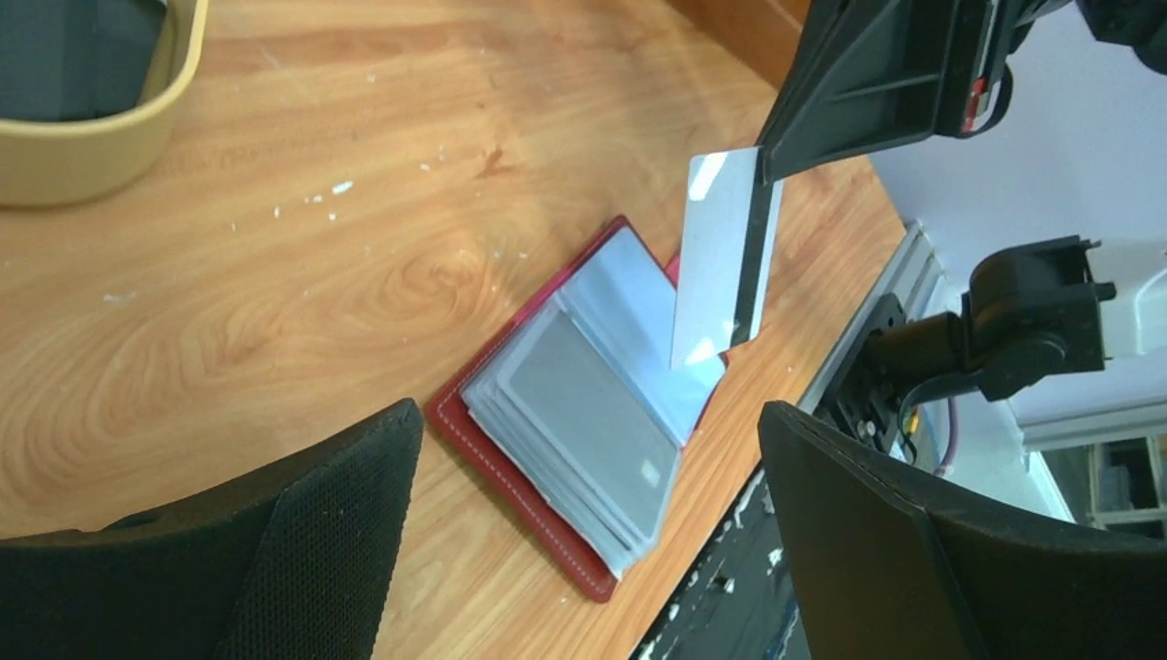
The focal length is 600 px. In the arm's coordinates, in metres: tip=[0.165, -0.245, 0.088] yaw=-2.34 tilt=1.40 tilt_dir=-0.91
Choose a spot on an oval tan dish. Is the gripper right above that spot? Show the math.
Oval tan dish: pixel (70, 161)
Spot straight below the gripper: (439, 470)
Error right in the picture: about -0.119 m
Error up in the picture: about 0.049 m
Picture right, in the arm's axes = (cos(yaw), sin(yaw)) = (cos(-2.34), sin(-2.34)) = (-0.696, -0.718)
Picture up, in the arm's axes = (-sin(yaw), cos(yaw)) = (0.718, -0.696)
Move = error right * picture right + error up * picture up = -0.119 * (-0.696, -0.718) + 0.049 * (0.718, -0.696) = (0.118, 0.051) m
New position = tip + move = (0.165, -0.245) + (0.118, 0.051) = (0.283, -0.194) m
Distance to move = sqrt(0.118^2 + 0.051^2) = 0.129 m
Lined up (within 0.02 m)? 0.129 >= 0.02, so no
